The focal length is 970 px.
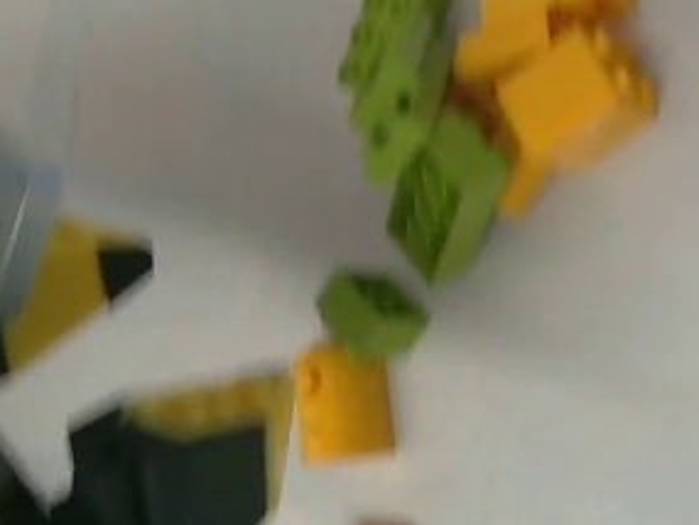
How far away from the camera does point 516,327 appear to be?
36.2cm

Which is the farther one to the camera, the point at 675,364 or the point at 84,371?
the point at 84,371

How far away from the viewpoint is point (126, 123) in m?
0.540

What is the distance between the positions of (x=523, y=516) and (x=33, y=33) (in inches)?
17.58

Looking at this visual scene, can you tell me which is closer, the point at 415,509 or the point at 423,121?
the point at 423,121

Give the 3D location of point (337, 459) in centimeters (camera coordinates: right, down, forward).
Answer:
(-0.4, 7.5, 38.1)

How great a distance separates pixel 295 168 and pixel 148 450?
8.79 inches

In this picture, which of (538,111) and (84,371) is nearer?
(538,111)

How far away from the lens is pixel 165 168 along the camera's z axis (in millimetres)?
512

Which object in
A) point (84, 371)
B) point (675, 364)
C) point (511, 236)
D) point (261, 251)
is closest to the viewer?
point (675, 364)

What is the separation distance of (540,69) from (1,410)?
0.413 metres

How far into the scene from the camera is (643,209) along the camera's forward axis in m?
0.331

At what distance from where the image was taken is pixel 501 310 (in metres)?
0.367

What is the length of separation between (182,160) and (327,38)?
111mm

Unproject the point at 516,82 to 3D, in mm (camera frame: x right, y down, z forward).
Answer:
(59, -63, 332)

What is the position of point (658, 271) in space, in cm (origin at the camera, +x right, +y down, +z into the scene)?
(10.5, 0.3, 32.6)

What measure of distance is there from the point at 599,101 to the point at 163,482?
0.587 feet

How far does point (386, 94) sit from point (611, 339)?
115 mm

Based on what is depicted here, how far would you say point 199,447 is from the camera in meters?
0.248

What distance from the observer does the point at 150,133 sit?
1.717 feet

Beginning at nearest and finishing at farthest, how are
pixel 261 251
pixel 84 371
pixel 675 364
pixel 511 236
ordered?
pixel 675 364 → pixel 511 236 → pixel 261 251 → pixel 84 371

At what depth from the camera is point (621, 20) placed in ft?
1.117

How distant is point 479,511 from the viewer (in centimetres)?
36.6
